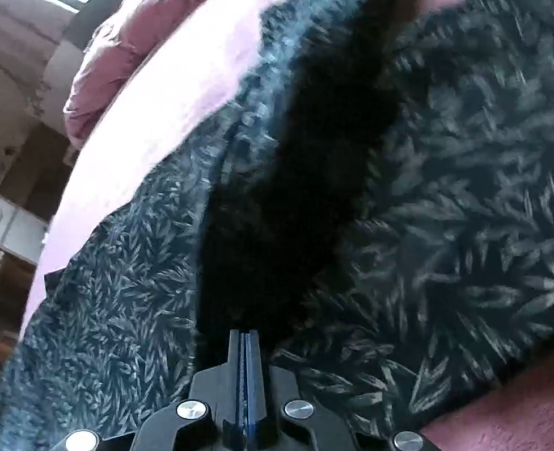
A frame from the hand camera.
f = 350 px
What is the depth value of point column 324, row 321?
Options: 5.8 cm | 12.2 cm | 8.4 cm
12.2 cm
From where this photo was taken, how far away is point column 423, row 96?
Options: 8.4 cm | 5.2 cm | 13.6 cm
13.6 cm
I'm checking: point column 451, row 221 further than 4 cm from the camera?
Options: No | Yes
Yes
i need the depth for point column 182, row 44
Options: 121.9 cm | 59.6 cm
59.6 cm
